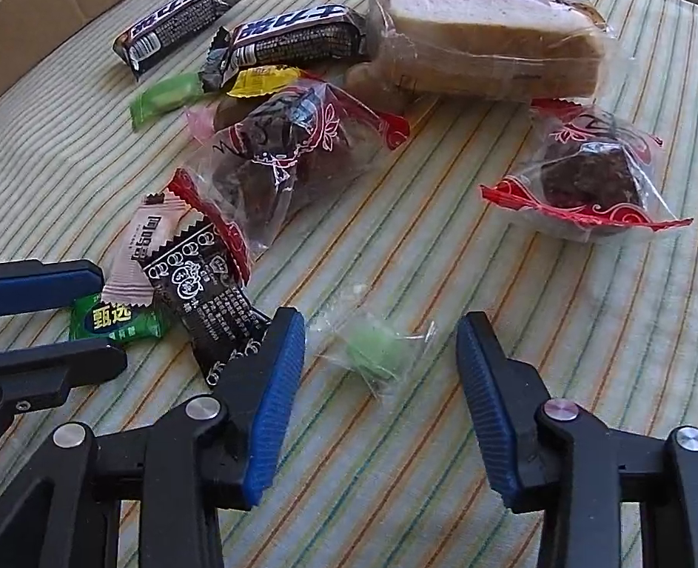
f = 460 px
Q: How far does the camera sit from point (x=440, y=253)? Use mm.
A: 141 mm
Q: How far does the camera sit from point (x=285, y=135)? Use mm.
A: 130 mm
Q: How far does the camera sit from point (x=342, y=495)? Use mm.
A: 111 mm
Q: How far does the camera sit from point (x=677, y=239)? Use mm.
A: 125 mm
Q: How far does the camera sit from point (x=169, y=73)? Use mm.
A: 209 mm
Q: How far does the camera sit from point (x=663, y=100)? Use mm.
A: 151 mm
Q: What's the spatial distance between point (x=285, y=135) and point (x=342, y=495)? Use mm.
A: 103 mm
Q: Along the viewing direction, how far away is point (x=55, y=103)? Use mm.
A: 217 mm
